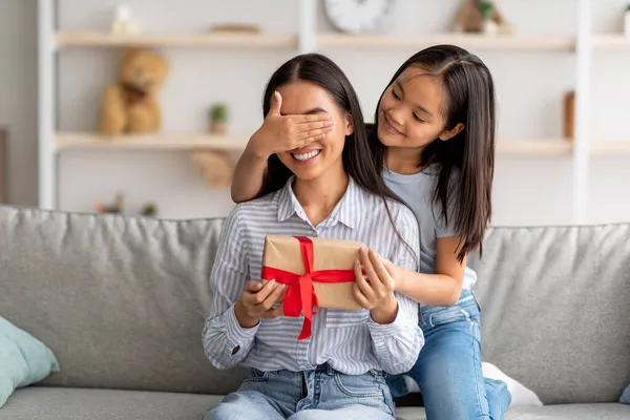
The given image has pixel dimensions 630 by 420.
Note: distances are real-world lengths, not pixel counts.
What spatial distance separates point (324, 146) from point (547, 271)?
781 mm

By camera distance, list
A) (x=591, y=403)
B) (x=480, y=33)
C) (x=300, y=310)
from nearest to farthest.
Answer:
(x=300, y=310) < (x=591, y=403) < (x=480, y=33)

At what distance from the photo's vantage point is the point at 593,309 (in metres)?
2.14

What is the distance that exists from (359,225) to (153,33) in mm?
3177

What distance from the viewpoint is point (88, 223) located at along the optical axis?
7.43 feet

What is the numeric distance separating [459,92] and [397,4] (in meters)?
2.96

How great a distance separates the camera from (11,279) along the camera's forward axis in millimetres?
2195

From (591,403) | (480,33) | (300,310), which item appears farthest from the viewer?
(480,33)

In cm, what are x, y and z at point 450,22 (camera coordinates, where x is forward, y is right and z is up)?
(473, 76, 105)

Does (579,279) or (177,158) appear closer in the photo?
(579,279)

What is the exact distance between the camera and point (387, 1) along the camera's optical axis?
181 inches

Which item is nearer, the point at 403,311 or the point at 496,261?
the point at 403,311

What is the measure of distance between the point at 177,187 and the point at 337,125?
3241mm

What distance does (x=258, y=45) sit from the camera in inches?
179

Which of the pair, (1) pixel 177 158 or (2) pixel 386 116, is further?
(1) pixel 177 158

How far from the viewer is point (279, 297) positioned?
5.39 ft

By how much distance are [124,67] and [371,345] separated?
3327mm

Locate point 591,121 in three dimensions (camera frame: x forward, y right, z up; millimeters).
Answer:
(4758, 1557, 499)

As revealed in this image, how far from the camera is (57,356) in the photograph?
2.18 metres

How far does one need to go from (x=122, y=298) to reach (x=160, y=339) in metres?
0.15

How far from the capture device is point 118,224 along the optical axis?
7.46ft

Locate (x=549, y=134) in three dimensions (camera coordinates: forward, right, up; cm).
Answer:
(475, 132, 42)

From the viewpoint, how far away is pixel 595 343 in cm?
213
